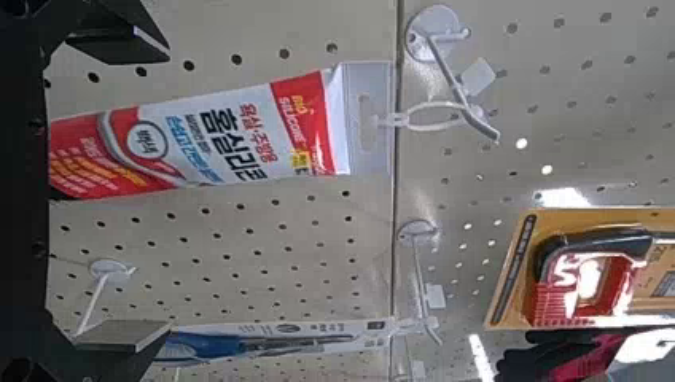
(1) The tube @ (199,136): more than 3 in from the lens or not? True or false?
Solution: true
(2) Would you say the spot at (374,193) or the spot at (464,355) is farther from the camera? Tell me briefly.
Solution: Farther: the spot at (464,355)
(3) the camera and the spot at (263,242) more than 20 in apart? True or false?
Solution: false
(4) closest to cam between the spot at (508,70) and the spot at (464,295)? Tell me briefly.
Solution: The spot at (508,70), I think.
(5) which one is more distant the spot at (316,120) or the spot at (93,304)
Tell me briefly.
Solution: It's the spot at (93,304).
